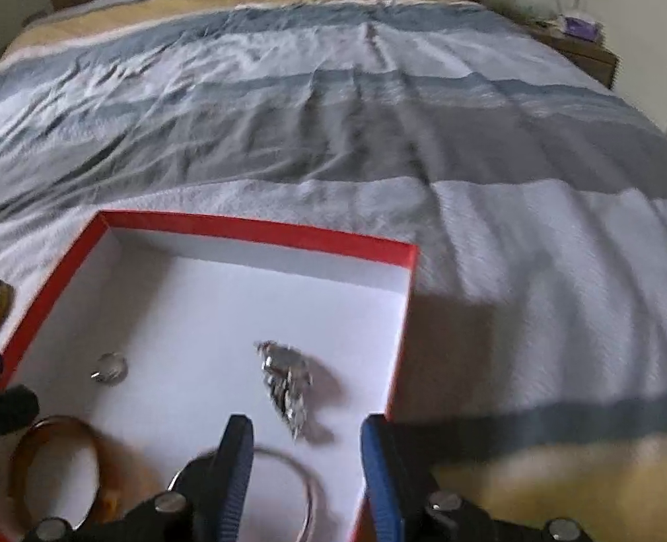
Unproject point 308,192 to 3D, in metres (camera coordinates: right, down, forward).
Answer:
(-0.018, -0.056, 0.285)

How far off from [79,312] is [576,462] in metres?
0.292

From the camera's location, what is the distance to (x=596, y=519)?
0.416 ft

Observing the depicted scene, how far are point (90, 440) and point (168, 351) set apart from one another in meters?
0.066

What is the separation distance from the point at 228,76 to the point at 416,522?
560 mm

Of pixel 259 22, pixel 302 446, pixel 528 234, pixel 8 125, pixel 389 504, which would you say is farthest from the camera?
pixel 259 22

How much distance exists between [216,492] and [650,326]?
9.78 inches

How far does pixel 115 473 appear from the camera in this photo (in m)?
0.158

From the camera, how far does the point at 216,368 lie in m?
0.197

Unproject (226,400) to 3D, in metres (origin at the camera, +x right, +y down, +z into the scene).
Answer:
(-0.052, 0.063, 0.186)

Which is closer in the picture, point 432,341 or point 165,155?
point 432,341

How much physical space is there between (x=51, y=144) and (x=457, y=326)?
52.5 centimetres

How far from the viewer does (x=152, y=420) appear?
0.180 meters

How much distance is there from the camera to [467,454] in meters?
0.158

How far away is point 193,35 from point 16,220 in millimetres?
644

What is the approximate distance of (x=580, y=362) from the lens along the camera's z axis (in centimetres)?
18.0

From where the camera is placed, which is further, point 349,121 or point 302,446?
point 349,121

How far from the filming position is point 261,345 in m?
0.197

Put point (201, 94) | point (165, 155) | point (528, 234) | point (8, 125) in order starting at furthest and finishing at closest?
point (8, 125) → point (201, 94) → point (165, 155) → point (528, 234)

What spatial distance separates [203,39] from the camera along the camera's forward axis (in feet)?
2.328

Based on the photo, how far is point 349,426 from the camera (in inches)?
6.87

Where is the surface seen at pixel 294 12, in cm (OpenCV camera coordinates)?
(-8.2, -64.1, 84.8)

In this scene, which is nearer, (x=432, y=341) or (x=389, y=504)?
(x=389, y=504)
